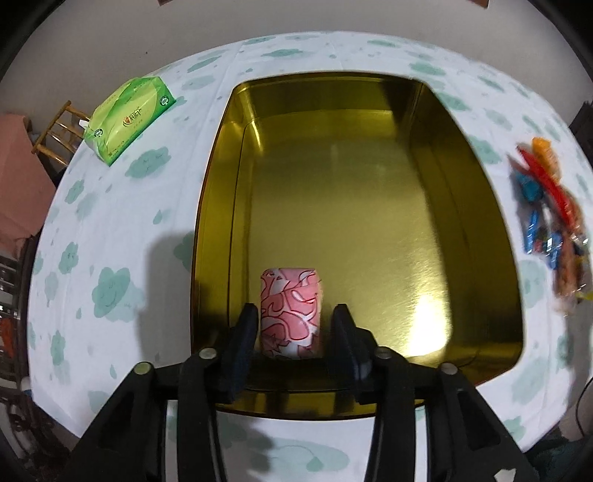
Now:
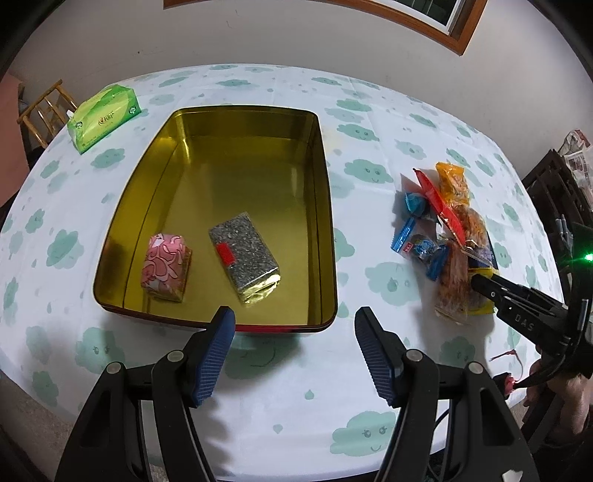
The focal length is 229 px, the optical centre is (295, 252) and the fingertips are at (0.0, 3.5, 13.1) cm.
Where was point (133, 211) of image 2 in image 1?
[217, 237]
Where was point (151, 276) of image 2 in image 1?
[282, 340]
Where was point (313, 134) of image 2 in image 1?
[420, 101]
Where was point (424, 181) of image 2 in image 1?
[532, 161]
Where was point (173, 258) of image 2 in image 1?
[313, 308]
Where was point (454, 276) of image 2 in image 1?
[568, 267]
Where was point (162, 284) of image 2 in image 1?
[304, 350]
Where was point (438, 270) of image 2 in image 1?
[556, 262]
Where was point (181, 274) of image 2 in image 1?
[319, 326]
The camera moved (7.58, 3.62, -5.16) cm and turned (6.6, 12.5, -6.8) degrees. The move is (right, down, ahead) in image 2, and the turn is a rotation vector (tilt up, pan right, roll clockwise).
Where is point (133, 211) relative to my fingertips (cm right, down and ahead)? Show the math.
Match in image 1: (217, 237)
Lens distortion: too large to triangulate
Estimated depth ≈ 17.1 cm
Right of the camera ≈ -15.0 cm
Down from the camera ≈ -3.7 cm
From the fingertips = (right, down, depth) - fingertips = (-15.0, -3.7, 17.1) - (0.0, 3.5, 13.1) = (-15.0, -7.2, 4.0) cm
Would closing now pinch that exact spot? no
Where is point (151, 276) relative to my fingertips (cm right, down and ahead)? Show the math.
Match in image 1: (282, 340)
Lens distortion: significant, but it mostly cancels in the depth
Corrected for the turn = (282, 340) rotated by (-6.6, -12.5, 6.8) degrees = (215, 371)
Disparity in y = 371 - 276 = 95 px
Pixels from centre = 371 - 252 = 119 px
Depth = (focal length · move down - pixels from centre · move ahead) / disparity = (229 · 3.62 - 119 · (-5.16)) / 95 = (828.98 - (-614.04)) / 95 = 1443.02 / 95 = 15.2 cm
Right of the camera ≈ -11.2 cm
Down from the camera ≈ 1.9 cm
From the fingertips = (right, down, depth) - fingertips = (-11.2, 1.9, 15.2) - (0.0, 3.5, 13.1) = (-11.2, -1.6, 2.1) cm
Would closing now pinch that exact spot? no
